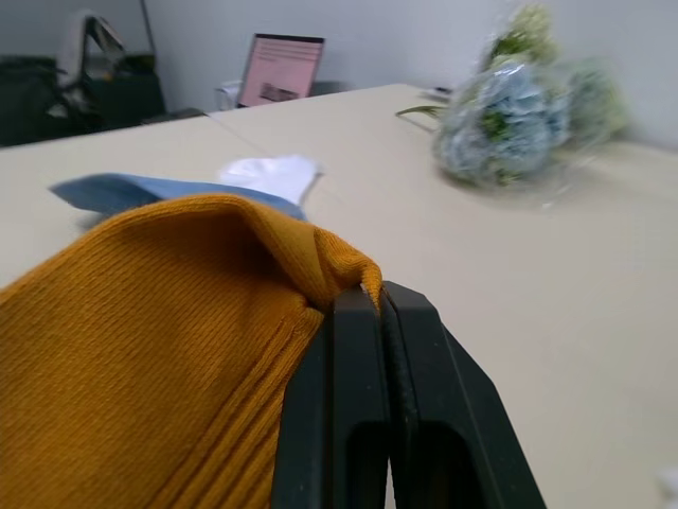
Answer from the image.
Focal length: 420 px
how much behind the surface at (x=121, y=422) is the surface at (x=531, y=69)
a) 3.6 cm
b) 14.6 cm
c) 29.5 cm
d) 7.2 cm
c) 29.5 cm
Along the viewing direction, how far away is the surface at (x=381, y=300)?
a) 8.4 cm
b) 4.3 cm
a) 8.4 cm
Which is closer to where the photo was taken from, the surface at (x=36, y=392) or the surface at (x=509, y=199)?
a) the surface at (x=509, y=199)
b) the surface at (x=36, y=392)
b) the surface at (x=36, y=392)
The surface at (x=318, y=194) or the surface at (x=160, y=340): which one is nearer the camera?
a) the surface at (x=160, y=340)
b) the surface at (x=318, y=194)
a) the surface at (x=160, y=340)
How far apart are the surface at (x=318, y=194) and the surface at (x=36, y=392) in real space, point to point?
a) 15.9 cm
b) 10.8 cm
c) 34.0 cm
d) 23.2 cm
c) 34.0 cm
